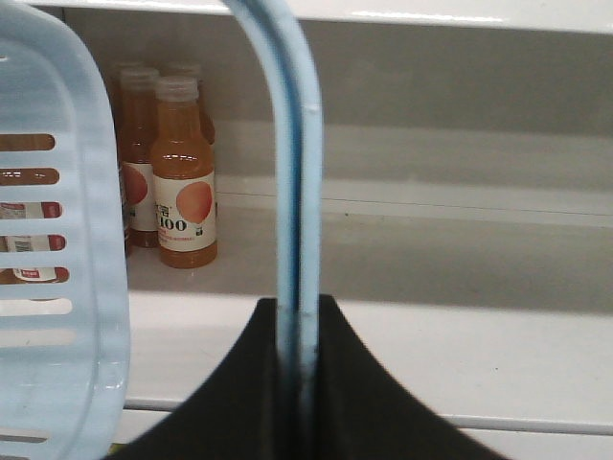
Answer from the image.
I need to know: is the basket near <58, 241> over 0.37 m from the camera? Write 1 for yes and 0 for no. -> 0
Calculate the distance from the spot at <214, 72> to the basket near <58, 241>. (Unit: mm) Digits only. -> 409
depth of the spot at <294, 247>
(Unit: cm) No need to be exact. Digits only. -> 10
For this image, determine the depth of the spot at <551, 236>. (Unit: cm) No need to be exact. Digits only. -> 62
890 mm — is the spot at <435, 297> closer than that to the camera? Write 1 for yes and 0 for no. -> 1
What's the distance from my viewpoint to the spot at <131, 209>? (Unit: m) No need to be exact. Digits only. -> 0.55
